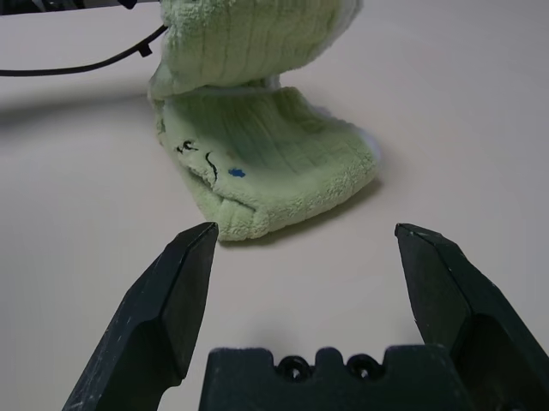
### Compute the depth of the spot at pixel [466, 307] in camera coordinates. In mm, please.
76 mm.

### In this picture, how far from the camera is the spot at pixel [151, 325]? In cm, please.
7.5 cm.

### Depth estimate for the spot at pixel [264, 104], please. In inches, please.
11.0 in.

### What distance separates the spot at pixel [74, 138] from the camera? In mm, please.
276 mm.

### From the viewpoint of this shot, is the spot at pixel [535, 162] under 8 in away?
Nope.

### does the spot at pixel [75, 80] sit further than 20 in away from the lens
Nope.

